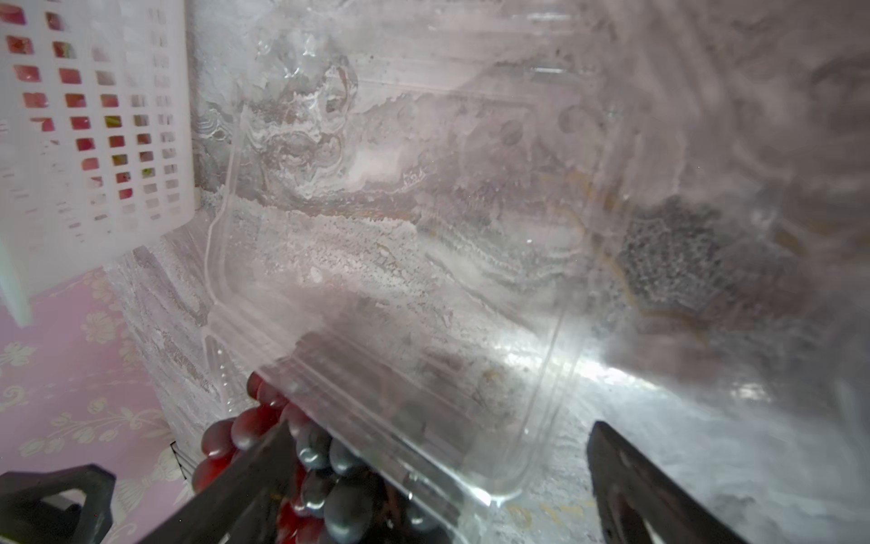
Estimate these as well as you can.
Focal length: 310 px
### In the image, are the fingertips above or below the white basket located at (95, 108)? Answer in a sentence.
The fingertips appear below the white basket located at (95, 108) in the image.

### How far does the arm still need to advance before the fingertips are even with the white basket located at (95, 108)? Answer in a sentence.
The gripper's remaining advance to be level with the white basket located at (95, 108) is 11.4 centimeters.

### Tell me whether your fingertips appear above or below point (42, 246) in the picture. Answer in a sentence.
In the picture, the fingertips are below point (42, 246).

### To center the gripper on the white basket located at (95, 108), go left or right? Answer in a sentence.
With respect to the fingers, the white basket located at (95, 108) is located on the left.

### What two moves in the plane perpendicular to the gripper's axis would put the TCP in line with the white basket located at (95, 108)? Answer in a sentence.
The alignment correction needed for the white basket located at (95, 108) in the gripper's own frame is 18.0 centimeters to the left and 8.6 centimeters up.

